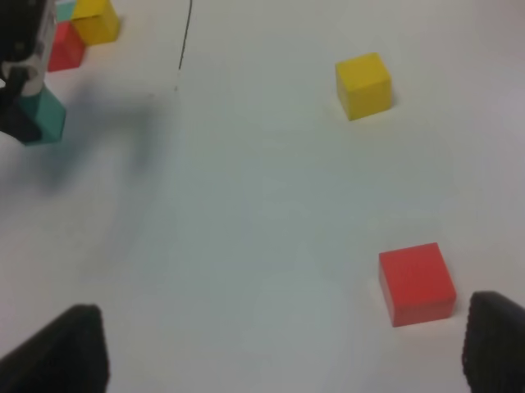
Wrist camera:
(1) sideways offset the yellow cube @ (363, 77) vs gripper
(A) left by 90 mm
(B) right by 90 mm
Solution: B
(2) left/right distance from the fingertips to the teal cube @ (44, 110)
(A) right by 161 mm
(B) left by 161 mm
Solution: B
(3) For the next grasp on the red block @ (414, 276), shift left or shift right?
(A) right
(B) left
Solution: A
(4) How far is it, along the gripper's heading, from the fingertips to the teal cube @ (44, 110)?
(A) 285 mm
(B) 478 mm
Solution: A
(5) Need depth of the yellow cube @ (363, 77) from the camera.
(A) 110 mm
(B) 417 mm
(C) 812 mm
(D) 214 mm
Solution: B
